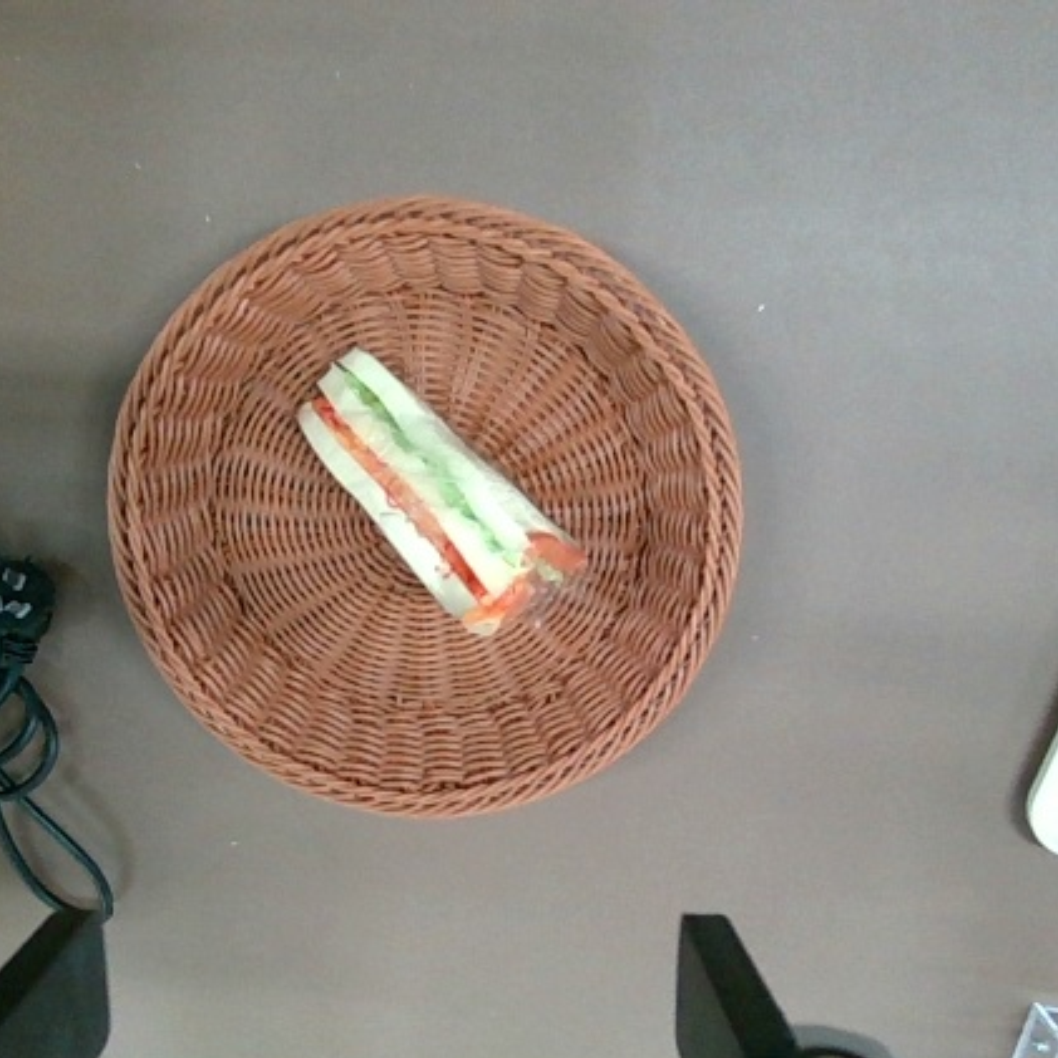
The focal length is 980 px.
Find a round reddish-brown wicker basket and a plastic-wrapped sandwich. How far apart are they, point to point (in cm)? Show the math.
Round reddish-brown wicker basket: at (282, 621), depth ≈ 51.2 cm
Plastic-wrapped sandwich: at (483, 551), depth ≈ 38.2 cm
Offset in the image plane ≈ 10.8 cm
Depth offset = 51.2 − 38.2 = 13.0 cm
Distance = √(offset in the image plane² + depth offset²) = √(10.8² + 13.0²) = 16.9 cm
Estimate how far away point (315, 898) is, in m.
0.59
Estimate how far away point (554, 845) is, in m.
0.57
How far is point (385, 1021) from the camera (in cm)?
61.7
